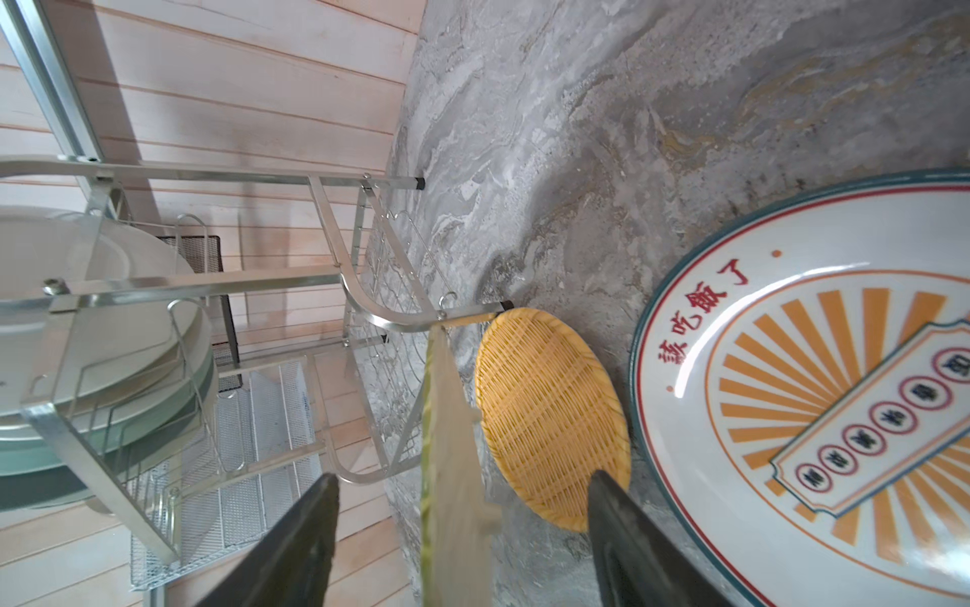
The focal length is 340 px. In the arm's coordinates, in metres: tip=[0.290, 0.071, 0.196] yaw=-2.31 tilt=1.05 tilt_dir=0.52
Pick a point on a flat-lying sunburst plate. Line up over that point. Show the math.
Flat-lying sunburst plate: at (799, 361)
Going straight down, the gripper lands at: (733, 360)
Gap right in the image ≈ 0.026 m
Gap up in the image ≈ 0.007 m
Image right, in the arm's axes = (cos(yaw), sin(yaw)) = (cos(-2.31), sin(-2.31)) = (-0.674, -0.739)
Image up, in the arm's axes = (-sin(yaw), cos(yaw)) = (0.739, -0.674)
Move = gap right · image right + gap up · image up = 0.026 · (-0.674, -0.739) + 0.007 · (0.739, -0.674) = (-0.012, -0.024) m
Goal = tip + move = (0.290, 0.071) + (-0.012, -0.024) = (0.278, 0.047) m
Distance to move = √((-0.012)² + (-0.024)²) = 0.027 m
Lined up before moving (within 0.02 m)? 0.027 ≥ 0.02, so no
